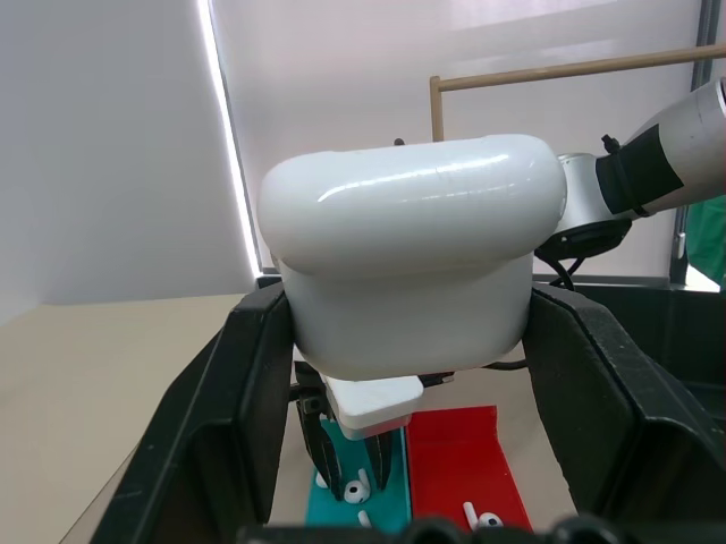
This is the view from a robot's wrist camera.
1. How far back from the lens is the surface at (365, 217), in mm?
Roughly 74 mm.
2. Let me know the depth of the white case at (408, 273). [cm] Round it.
Roughly 8 cm.
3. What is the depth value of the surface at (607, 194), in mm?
Roughly 316 mm.
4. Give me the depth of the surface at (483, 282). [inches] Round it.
Roughly 3 in.
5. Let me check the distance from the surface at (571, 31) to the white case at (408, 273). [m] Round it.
Roughly 0.96 m.
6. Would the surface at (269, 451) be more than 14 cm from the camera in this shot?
No.
